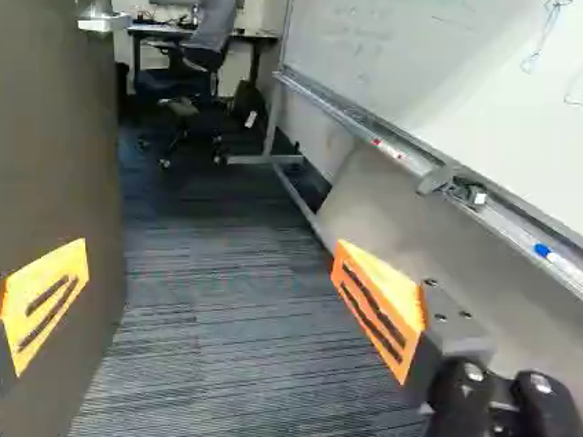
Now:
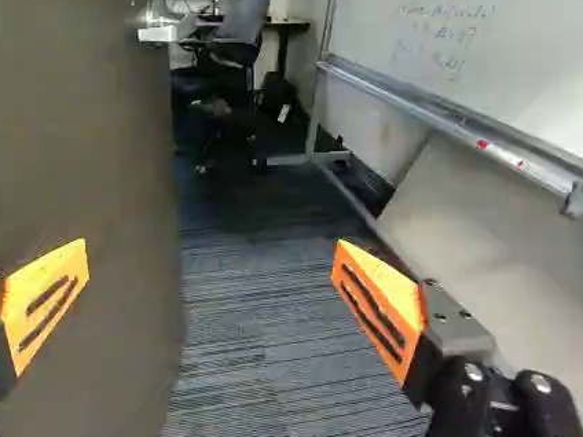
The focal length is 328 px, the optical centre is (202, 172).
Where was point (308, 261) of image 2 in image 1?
[251, 245]
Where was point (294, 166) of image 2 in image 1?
[251, 166]
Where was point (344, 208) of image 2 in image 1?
[290, 203]
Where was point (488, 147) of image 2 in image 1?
[380, 144]
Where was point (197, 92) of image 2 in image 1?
[165, 92]
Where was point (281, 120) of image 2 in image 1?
[248, 125]
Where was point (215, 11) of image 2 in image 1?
[193, 20]
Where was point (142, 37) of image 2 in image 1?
[80, 27]
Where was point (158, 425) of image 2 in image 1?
[92, 368]
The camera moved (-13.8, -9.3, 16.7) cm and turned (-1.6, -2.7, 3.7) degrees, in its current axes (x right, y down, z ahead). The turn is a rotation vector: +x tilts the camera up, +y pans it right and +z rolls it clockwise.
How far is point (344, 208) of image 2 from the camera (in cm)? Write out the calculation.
Match in image 1: (290, 203)
Lens distortion: small
Corrected for the turn = (290, 203) rotated by (1.6, 2.7, -3.7) degrees = (308, 188)
Disparity in x = 308 − 344 = -36 px
Pixels from centre = 308 − 202 = 106 px
Depth = (focal length × move right − pixels from centre × move ahead) ÷ disparity = (328 × (-13.8) − 106 × 16.7) ÷ (-36) = (-4526.4 − 1770.2) ÷ (-36) = -6296.6 ÷ (-36) = 174.9 cm
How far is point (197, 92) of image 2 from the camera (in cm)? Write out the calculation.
Match in image 1: (165, 92)
Lens distortion: small
Corrected for the turn = (165, 92) rotated by (1.6, 2.7, -3.7) degrees = (175, 85)
Disparity in x = 175 − 197 = -22 px
Pixels from centre = 175 − 202 = -27 px
Depth = (focal length × move right − pixels from centre × move ahead) ÷ disparity = (328 × (-13.8) − (-27) × 16.7) ÷ (-22) = (-4526.4 − (-450.9)) ÷ (-22) = -4075.5 ÷ (-22) = 185.2 cm
